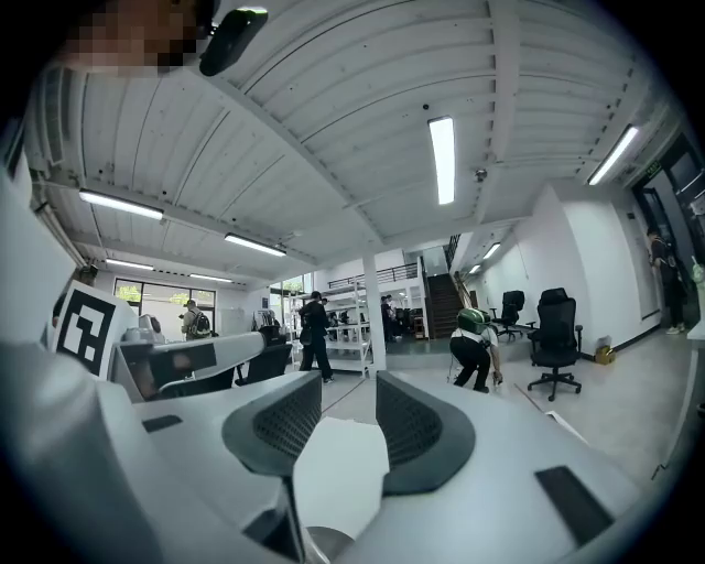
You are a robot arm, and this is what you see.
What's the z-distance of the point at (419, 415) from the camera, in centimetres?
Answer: 6.2 cm
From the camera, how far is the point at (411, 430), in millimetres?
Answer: 65 mm
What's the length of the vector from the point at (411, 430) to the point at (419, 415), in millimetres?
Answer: 13 mm
